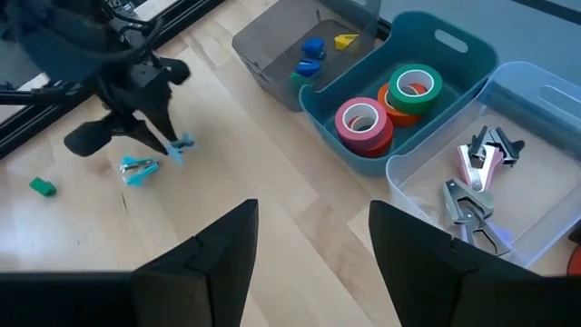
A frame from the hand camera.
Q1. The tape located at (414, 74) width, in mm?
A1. 59 mm

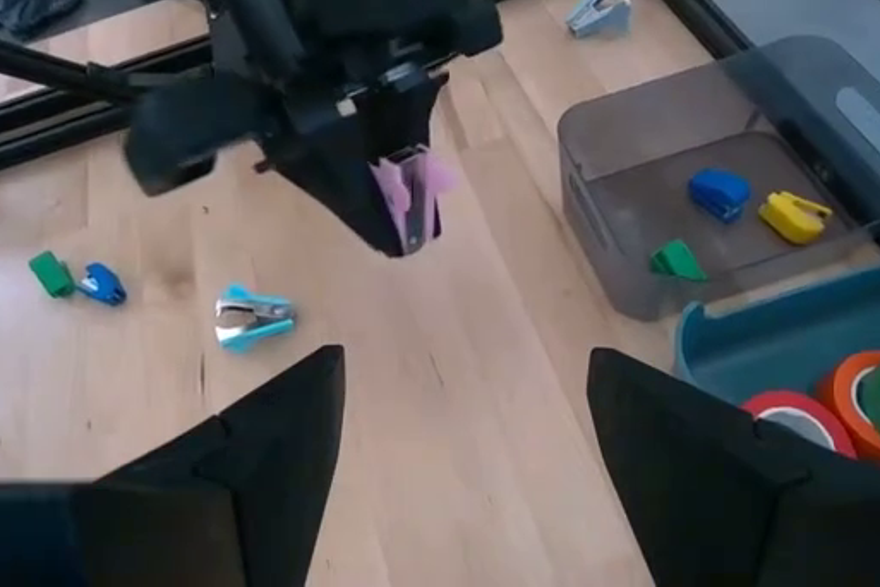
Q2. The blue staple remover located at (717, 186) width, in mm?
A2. 38 mm

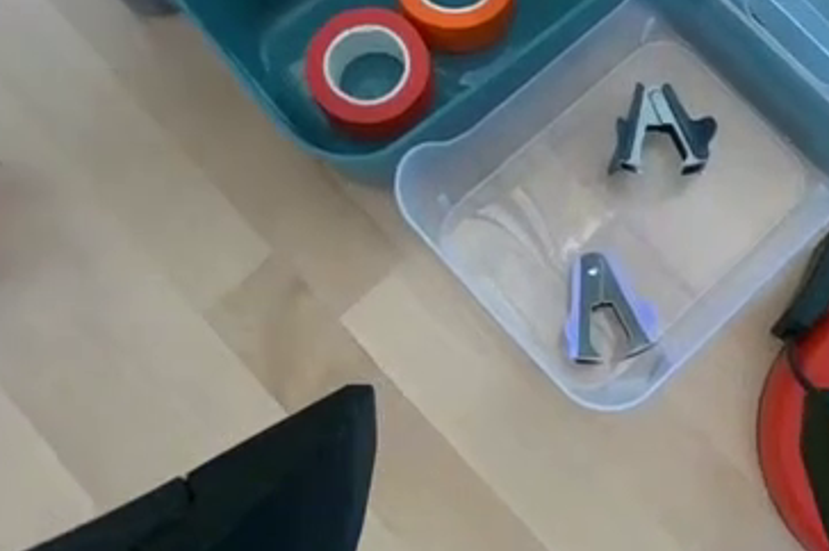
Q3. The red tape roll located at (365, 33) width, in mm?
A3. 61 mm

